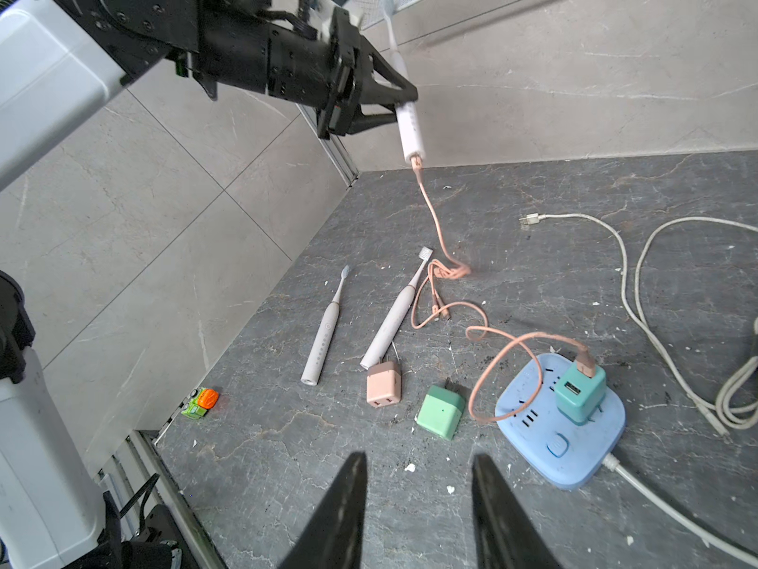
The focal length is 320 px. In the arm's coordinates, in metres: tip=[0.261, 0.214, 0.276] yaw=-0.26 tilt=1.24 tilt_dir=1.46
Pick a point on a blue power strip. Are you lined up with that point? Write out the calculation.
Blue power strip: pixel (563, 449)
Where the gripper would land, going straight down: (541, 556)
Error right in the picture ≈ 0.040 m
Error up in the picture ≈ 0.065 m
Picture right, in the arm's axes = (cos(yaw), sin(yaw)) = (cos(-0.26), sin(-0.26)) = (0.966, -0.257)
Picture up, in the arm's axes = (-sin(yaw), cos(yaw)) = (0.257, 0.966)
Move = error right * picture right + error up * picture up = 0.040 * (0.966, -0.257) + 0.065 * (0.257, 0.966) = (0.055, 0.053) m
Goal = tip + move = (0.261, 0.214) + (0.055, 0.053) = (0.316, 0.267) m
Distance to move = sqrt(0.055^2 + 0.053^2) = 0.076 m
Lined up (within 0.02 m)? 0.076 >= 0.02, so no
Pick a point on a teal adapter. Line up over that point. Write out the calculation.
Teal adapter: pixel (579, 392)
Where the gripper would land, going straight down: (541, 556)
Error right in the picture ≈ 0.062 m
Error up in the picture ≈ 0.090 m
Picture right, in the arm's axes = (cos(yaw), sin(yaw)) = (cos(-0.26), sin(-0.26)) = (0.966, -0.257)
Picture up, in the arm's axes = (-sin(yaw), cos(yaw)) = (0.257, 0.966)
Move = error right * picture right + error up * picture up = 0.062 * (0.966, -0.257) + 0.090 * (0.257, 0.966) = (0.083, 0.071) m
Goal = tip + move = (0.261, 0.214) + (0.083, 0.071) = (0.344, 0.285) m
Distance to move = sqrt(0.083^2 + 0.071^2) = 0.109 m
Already lined up (within 0.02 m)? 0.109 >= 0.02, so no
